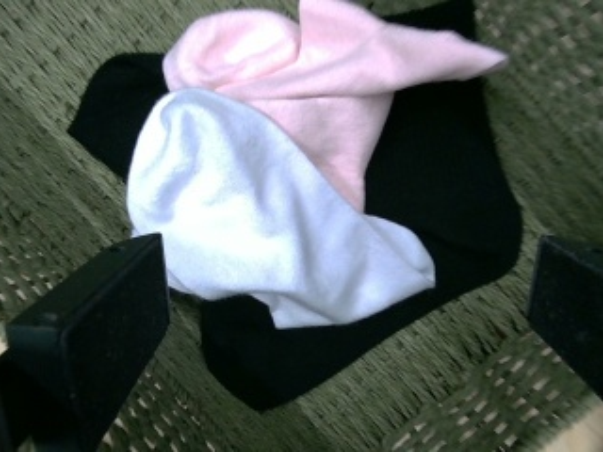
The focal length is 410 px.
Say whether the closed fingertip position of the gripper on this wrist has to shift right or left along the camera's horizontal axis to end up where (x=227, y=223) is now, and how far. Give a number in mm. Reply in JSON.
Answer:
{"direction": "left", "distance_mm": 43}

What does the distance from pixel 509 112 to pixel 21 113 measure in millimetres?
266

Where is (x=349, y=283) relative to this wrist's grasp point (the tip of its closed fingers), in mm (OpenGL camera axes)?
(11, -21, -81)

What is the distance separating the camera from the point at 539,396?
0.558ft

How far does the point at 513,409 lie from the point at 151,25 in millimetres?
262

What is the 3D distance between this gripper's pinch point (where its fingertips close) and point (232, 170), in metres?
0.071

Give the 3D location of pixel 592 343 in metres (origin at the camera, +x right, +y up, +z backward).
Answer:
(0.055, -0.022, -0.075)

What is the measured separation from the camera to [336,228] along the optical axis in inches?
7.37

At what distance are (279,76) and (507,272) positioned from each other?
15.4 cm

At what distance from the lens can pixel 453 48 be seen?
0.158 meters

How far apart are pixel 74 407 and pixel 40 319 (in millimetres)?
14

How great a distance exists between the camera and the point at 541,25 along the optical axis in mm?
173

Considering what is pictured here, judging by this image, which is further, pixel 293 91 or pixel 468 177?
pixel 468 177

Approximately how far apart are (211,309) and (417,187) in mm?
124

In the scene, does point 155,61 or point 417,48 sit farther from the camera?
point 155,61

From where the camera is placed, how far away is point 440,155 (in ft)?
0.683

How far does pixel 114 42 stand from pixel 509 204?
230 millimetres

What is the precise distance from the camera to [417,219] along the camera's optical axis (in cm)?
20.8

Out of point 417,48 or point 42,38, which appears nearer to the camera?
point 417,48

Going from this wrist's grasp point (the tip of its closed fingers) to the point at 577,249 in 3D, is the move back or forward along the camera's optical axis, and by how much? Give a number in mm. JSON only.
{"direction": "back", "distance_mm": 30}

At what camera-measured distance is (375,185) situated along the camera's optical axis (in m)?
0.208

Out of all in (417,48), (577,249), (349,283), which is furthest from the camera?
(349,283)

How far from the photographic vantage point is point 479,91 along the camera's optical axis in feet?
0.693

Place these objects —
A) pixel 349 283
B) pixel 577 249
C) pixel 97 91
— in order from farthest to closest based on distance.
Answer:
pixel 97 91 → pixel 349 283 → pixel 577 249

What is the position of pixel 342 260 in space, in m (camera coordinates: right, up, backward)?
(0.019, -0.016, -0.189)

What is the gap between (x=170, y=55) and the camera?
0.666 feet

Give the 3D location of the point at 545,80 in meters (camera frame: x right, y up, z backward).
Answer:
(0.119, 0.071, -0.196)
